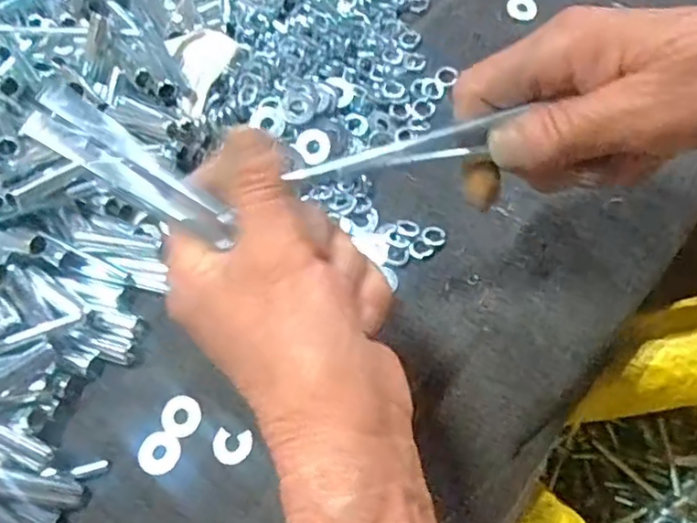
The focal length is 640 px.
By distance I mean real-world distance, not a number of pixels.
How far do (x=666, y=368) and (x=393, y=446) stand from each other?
23.0cm

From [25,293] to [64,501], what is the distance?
3.94 inches

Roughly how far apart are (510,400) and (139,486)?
176 millimetres

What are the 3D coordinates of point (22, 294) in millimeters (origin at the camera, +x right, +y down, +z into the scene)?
(-158, 16, 313)

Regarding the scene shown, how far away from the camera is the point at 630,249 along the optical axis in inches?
12.90

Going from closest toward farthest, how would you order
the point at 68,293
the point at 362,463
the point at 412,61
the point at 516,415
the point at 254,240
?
the point at 362,463 → the point at 254,240 → the point at 516,415 → the point at 68,293 → the point at 412,61

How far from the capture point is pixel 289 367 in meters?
0.201

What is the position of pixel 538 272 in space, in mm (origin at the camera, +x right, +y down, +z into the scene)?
(95, 6, 322)

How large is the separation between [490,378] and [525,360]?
19mm

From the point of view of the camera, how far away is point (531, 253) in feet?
1.073

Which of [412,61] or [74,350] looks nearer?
[74,350]

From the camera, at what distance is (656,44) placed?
213 mm

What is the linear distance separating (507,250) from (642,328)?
12.7 centimetres

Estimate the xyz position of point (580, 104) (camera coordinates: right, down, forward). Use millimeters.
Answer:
(82, -55, 228)

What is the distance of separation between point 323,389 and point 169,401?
5.57 inches

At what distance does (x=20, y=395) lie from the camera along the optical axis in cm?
30.1

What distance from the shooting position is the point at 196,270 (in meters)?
0.228

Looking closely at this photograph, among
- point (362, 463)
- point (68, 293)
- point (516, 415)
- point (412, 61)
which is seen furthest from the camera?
point (412, 61)

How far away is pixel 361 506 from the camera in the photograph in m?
0.194

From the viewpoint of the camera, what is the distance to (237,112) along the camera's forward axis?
0.351m

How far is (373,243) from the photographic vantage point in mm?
338

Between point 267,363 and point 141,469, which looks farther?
point 141,469

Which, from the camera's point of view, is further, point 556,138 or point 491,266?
point 491,266
